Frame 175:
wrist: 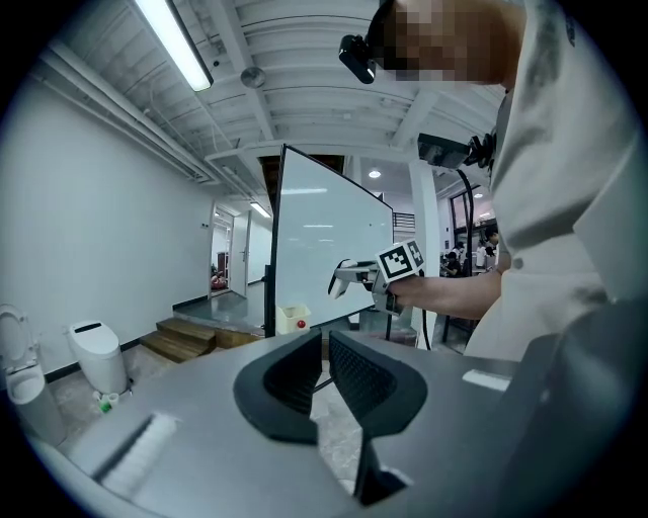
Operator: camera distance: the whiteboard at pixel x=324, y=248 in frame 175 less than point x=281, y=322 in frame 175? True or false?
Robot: False
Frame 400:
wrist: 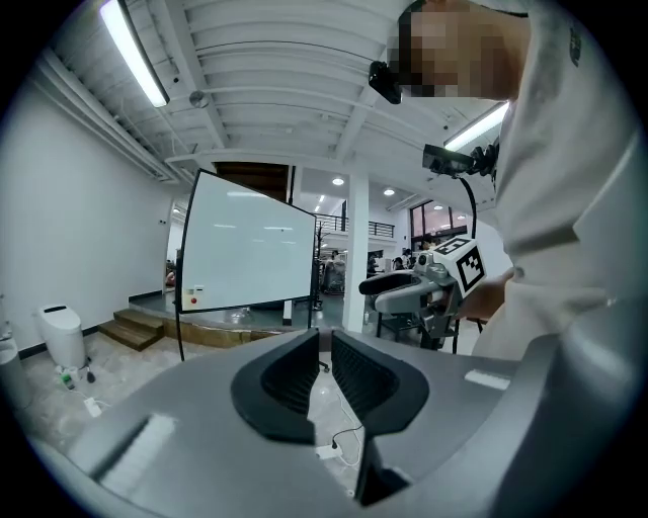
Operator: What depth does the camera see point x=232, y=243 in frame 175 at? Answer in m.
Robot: 3.58 metres.
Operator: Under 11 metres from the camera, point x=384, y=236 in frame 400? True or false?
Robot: True
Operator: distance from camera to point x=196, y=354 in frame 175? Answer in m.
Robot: The depth is 1.22 metres.
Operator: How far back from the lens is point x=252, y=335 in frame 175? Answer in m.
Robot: About 1.60 metres.
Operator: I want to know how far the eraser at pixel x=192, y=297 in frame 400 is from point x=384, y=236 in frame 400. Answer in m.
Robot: 7.10 metres or so.
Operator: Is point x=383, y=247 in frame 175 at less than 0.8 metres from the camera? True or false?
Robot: False
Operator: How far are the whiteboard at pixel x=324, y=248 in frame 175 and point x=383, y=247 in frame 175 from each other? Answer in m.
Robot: Roughly 0.69 metres.
